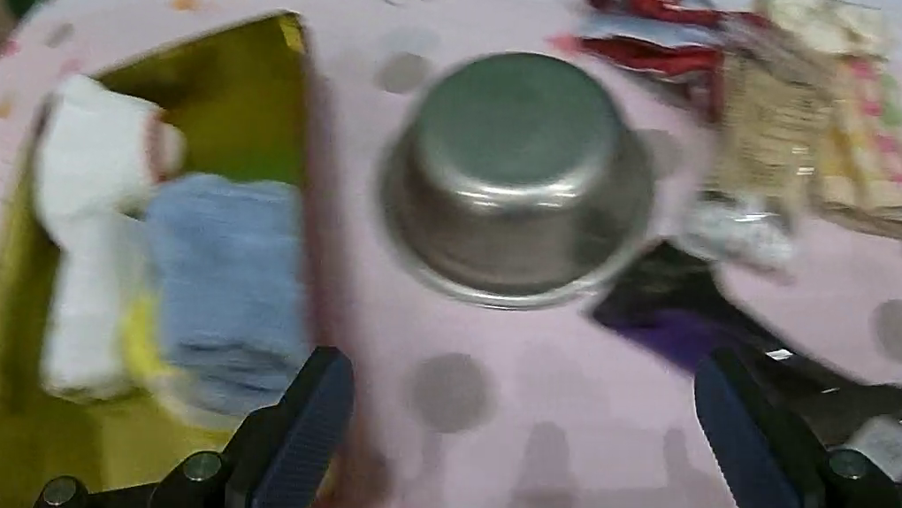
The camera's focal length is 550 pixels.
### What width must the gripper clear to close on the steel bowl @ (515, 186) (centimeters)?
approximately 10.7 centimeters

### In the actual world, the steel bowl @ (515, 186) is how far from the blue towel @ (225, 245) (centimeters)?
approximately 10.7 centimeters

